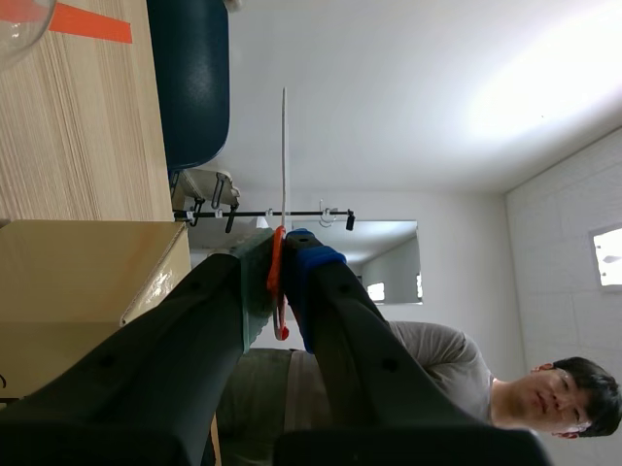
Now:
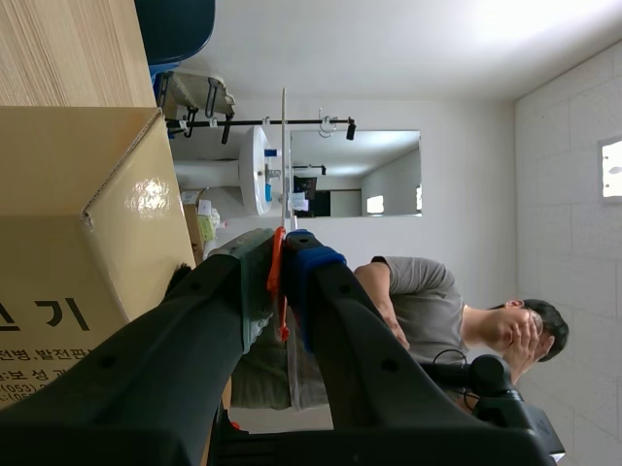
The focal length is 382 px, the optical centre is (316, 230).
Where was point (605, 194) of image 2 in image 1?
[604, 283]
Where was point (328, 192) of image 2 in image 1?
hidden
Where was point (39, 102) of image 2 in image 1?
[76, 211]
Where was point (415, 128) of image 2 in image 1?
[412, 218]
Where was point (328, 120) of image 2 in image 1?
[329, 212]
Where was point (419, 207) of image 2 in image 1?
[420, 294]
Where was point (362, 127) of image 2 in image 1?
[361, 218]
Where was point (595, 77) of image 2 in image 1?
[576, 173]
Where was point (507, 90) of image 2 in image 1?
[497, 184]
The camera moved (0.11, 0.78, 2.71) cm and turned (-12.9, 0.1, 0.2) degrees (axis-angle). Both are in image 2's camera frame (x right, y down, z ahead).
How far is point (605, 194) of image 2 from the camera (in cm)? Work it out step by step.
Match in image 1: (604, 283)
Lens distortion: small
With the camera's turn undone = (604, 283) rotated by (12.9, -0.1, -0.2) degrees = (601, 196)
Shift in x = 601 - 605 = -4 px, too small to triangulate
Depth ≈ 187.1 cm
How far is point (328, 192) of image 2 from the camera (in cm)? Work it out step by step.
Match in image 1: hidden, so can't triangulate
Depth ≈ 316.6 cm
